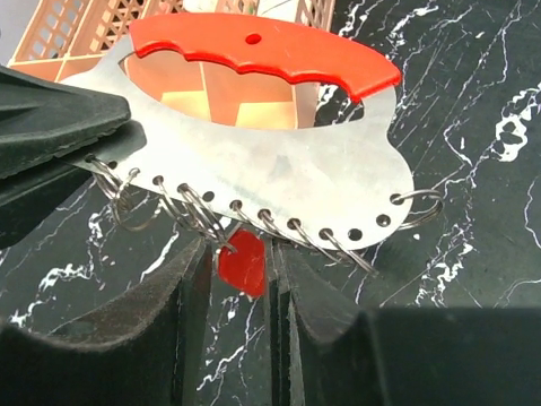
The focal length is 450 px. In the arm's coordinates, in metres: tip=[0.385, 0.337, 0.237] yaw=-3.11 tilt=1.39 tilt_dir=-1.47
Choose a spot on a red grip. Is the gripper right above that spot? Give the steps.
Red grip: at (296, 52)
Going straight down, the gripper lands at: (349, 348)
Error right in the image ≈ 0.027 m, ignoring height (the point only appears left of the landing spot because of the viewpoint)
Error up in the image ≈ 0.071 m
Image right, in the arm's axes = (cos(yaw), sin(yaw)) = (cos(-3.11), sin(-3.11)) = (-1.000, -0.032)
Image up, in the arm's axes = (-sin(yaw), cos(yaw)) = (0.032, -1.000)
Move = error right × image right + error up × image up = 0.027 × (-1.000, -0.032) + 0.071 × (0.032, -1.000) = (-0.025, -0.072) m
Goal = tip + move = (0.385, 0.337) + (-0.025, -0.072) = (0.360, 0.265) m
Length of the move = √((-0.025)² + (-0.072)²) = 0.076 m
Lined up (within 0.02 m)? 0.076 ≥ 0.02, so no
